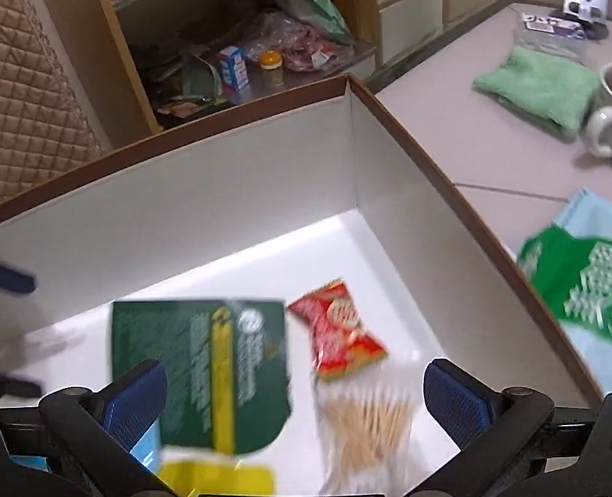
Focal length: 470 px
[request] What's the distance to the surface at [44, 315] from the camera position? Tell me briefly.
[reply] The surface at [44, 315] is at a depth of 30.7 cm.
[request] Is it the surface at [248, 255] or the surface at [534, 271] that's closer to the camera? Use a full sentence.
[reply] Between the surface at [248, 255] and the surface at [534, 271], the one closer to the camera is the surface at [534, 271].
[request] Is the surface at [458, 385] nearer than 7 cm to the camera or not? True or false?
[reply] False
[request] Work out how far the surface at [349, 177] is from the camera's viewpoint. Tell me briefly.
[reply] The surface at [349, 177] sits 32.2 cm from the camera.
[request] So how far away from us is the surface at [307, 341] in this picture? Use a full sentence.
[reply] The surface at [307, 341] has a depth from the camera of 29.0 cm.
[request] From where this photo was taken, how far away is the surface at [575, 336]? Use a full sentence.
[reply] The distance from the camera to the surface at [575, 336] is 24.5 cm.
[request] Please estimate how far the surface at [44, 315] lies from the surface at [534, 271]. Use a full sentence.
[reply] The 3D distance between the surface at [44, 315] and the surface at [534, 271] comes to 34.3 cm.
